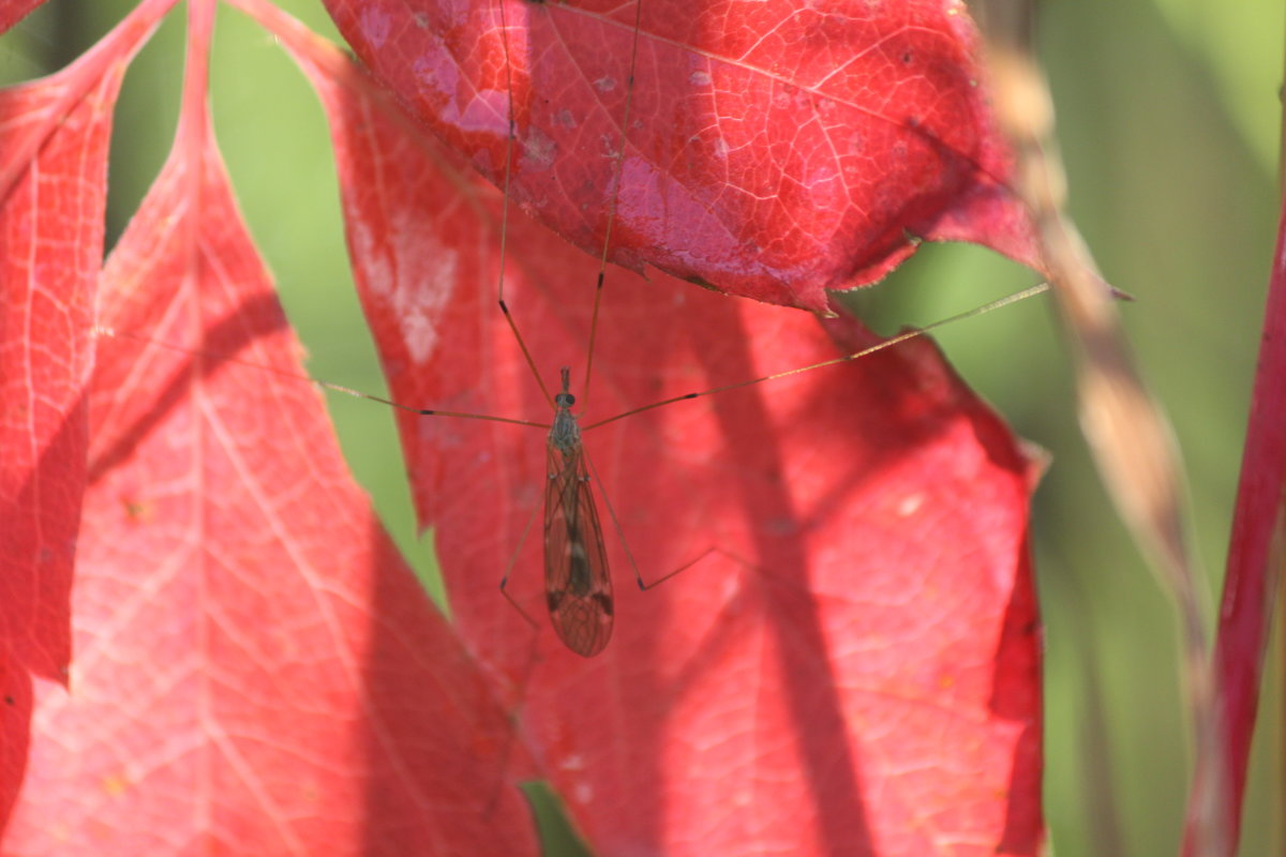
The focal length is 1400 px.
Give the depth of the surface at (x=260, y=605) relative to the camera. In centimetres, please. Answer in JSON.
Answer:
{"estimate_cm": 7.0}
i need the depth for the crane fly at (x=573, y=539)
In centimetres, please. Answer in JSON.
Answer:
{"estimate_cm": 7.5}
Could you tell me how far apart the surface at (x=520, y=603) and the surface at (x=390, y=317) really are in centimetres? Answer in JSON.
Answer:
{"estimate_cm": 1.6}
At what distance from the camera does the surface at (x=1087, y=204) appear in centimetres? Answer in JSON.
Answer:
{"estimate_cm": 8.6}
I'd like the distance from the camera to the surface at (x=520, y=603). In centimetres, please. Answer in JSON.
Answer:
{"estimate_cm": 7.1}
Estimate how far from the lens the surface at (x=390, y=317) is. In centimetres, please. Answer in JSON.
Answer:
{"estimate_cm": 6.7}
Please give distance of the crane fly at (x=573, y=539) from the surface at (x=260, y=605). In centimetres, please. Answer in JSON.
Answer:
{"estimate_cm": 1.6}
